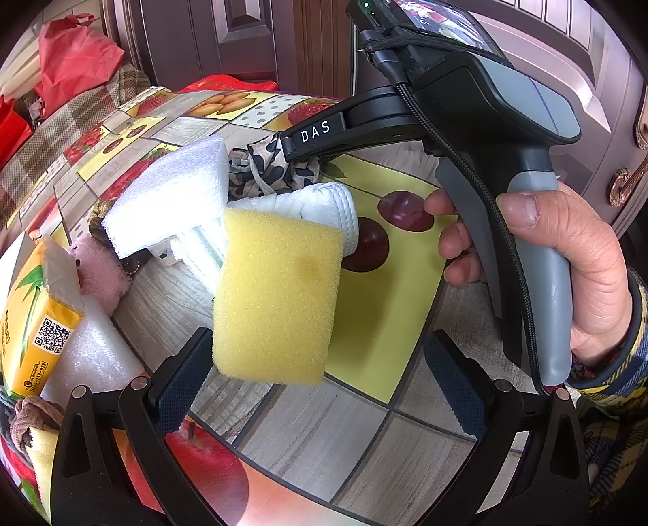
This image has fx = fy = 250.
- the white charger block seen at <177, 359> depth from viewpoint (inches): no white charger block visible
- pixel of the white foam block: <170, 194>
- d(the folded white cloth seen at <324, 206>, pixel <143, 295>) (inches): 4.8
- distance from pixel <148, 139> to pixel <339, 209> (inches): 12.4
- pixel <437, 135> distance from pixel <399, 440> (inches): 4.7
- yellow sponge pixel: <278, 295>
